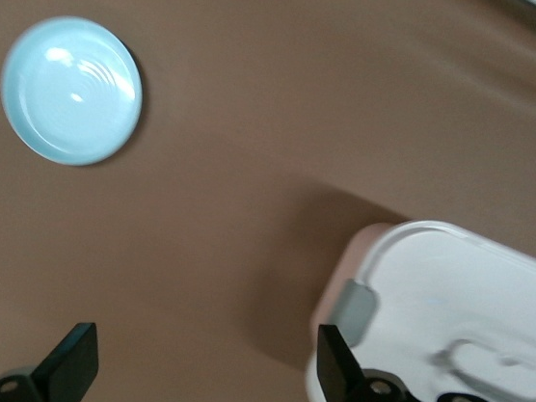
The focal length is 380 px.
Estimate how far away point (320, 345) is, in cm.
14.4
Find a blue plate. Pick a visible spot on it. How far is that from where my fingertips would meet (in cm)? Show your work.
Where the fingertips would meet: pixel (207, 344), depth: about 16.4 cm
Blue plate: pixel (69, 79), depth: about 49.3 cm
Ahead = object depth - fingertip depth = 49.3 - 16.4 = 32.9 cm
Right of the fingertips: about -20.3 cm
Down from the fingertips: about -22.7 cm
Total distance = sqrt(ahead^2 + right^2 + down^2) = sqrt(32.9^2 + (-20.3)^2 + (-22.7)^2) = 44.8 cm
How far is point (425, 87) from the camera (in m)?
0.48
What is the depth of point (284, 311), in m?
0.52
